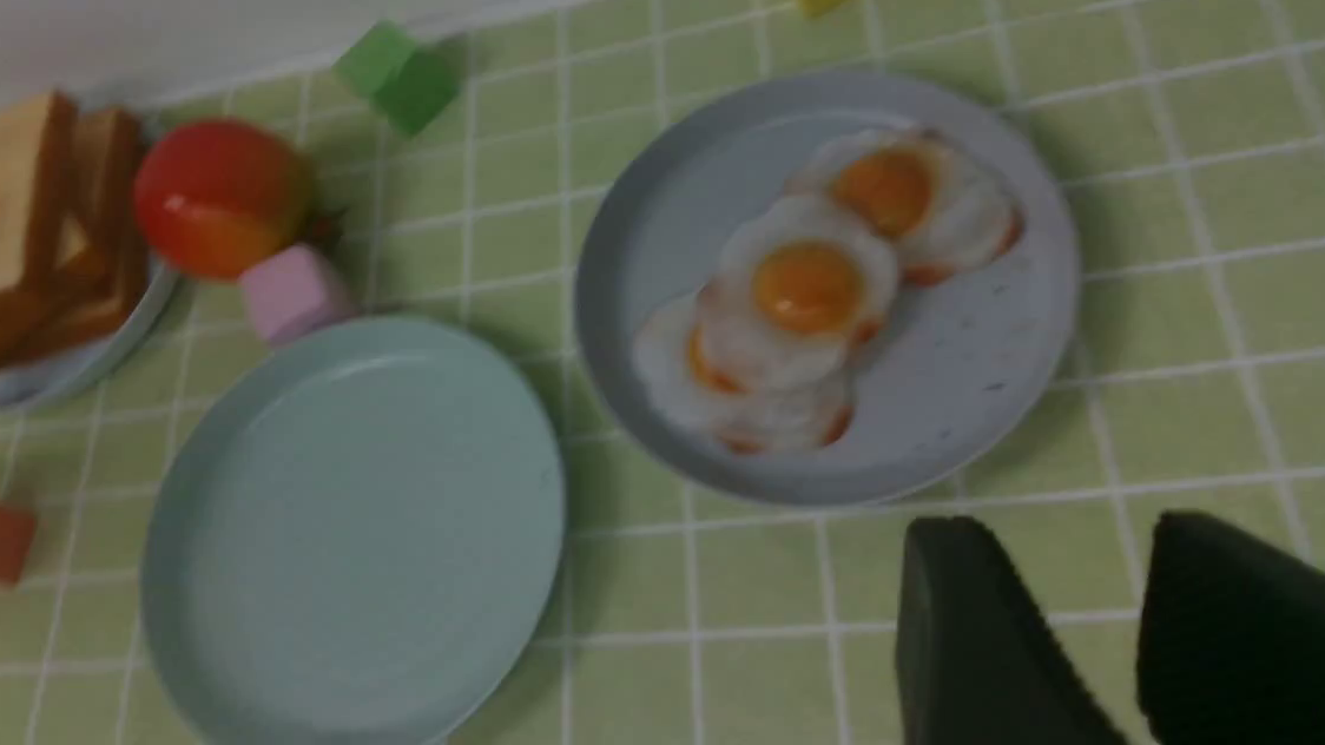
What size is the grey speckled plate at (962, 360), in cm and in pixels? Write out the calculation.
Actual size: about 18.8 cm
Edge pixels: (585, 240), (1070, 337)
Size in pixels = sqrt((1070 - 585)^2 + (337 - 240)^2) = 495 px
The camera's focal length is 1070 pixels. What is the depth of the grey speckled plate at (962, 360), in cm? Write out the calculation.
Depth = focal length * actual size / size in pixels = 1070 * 18.8 / 495 = 40.6 cm
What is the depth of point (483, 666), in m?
0.391
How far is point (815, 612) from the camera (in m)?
0.364
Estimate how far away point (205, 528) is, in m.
0.457
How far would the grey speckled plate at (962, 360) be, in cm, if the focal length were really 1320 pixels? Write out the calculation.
Depth = focal length * actual size / size in pixels = 1320 * 18.8 / 495 = 50.1 cm
